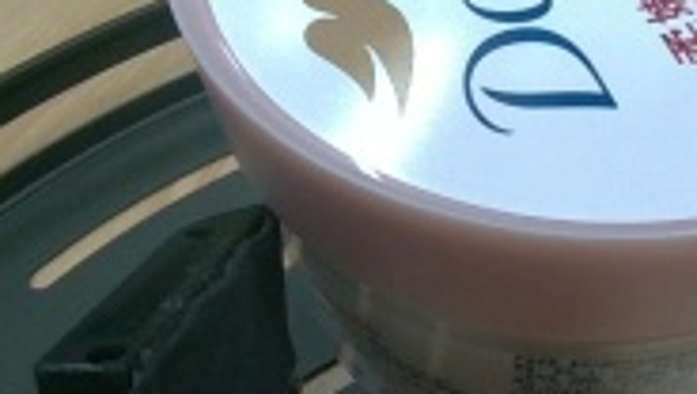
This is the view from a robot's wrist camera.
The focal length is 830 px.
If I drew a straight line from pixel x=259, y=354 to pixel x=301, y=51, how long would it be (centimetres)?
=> About 3.3 centimetres apart.
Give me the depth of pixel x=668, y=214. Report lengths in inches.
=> Roughly 2.4 inches from the viewpoint.
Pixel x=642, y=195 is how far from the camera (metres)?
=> It's roughly 0.061 metres from the lens.
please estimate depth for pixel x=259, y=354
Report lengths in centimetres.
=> About 9.0 centimetres.
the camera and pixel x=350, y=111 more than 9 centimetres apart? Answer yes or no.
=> no
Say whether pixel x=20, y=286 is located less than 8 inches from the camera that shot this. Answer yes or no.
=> no
